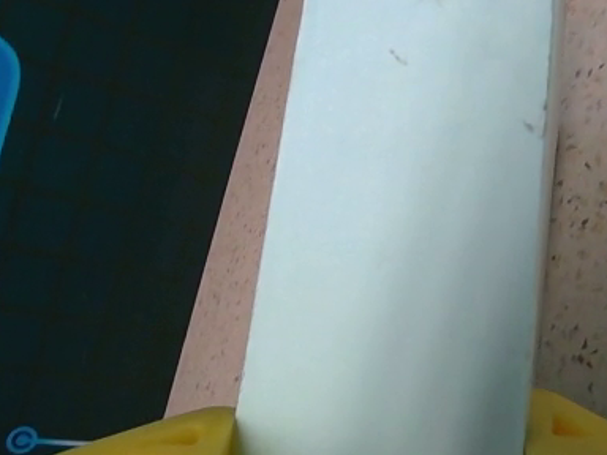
[request] From where the camera stands, is the surface at 465,57 or the surface at 8,269 closer?
[reply] Pretty sure it's the surface at 465,57.
[request] distance from camera to the surface at 199,367 (mm)?
[reply] Roughly 405 mm.
[request] quick q: the surface at 133,300 farther from cam than the surface at 440,378?
[reply] yes
[request] Range to the surface at 168,251 (mm)?
[reply] I'd estimate 431 mm.
[request] From the camera, how far is the surface at 310,384 (mm)?
[reply] About 84 mm from the camera.
[request] how far between the surface at 440,378 and the surface at 465,57
(Unit: mm)
[reply] The distance is about 45 mm.
